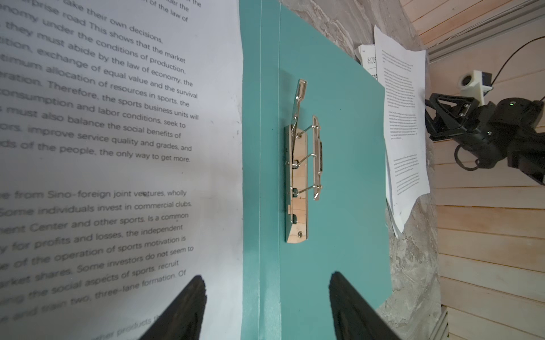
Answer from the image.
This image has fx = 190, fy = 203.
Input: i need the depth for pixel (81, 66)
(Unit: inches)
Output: 3.5 in.
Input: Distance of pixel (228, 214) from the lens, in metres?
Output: 0.130 m.
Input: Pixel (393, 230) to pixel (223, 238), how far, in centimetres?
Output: 32.3 cm.
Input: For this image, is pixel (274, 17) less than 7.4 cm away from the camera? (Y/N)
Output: N.
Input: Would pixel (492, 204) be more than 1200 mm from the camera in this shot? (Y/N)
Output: N.
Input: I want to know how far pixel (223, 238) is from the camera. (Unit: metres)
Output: 0.128 m.
